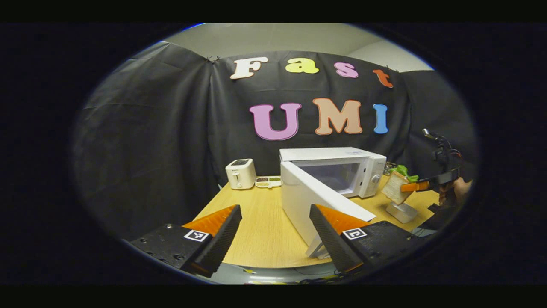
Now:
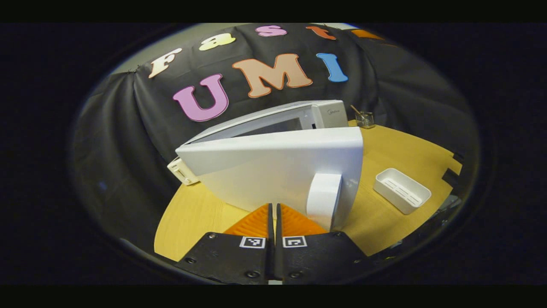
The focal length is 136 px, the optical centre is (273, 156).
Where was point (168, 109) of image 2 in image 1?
[238, 116]
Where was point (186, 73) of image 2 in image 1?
[269, 90]
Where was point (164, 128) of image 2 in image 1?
[229, 132]
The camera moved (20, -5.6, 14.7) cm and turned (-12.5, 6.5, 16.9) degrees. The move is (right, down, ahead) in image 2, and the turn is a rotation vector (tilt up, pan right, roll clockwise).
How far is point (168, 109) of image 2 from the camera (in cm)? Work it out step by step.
Same point in image 1: (238, 116)
Lens distortion: too large to triangulate
Depth ~ 54.9 cm
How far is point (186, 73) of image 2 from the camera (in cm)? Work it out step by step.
Same point in image 1: (269, 90)
Lens distortion: too large to triangulate
Depth ~ 48.6 cm
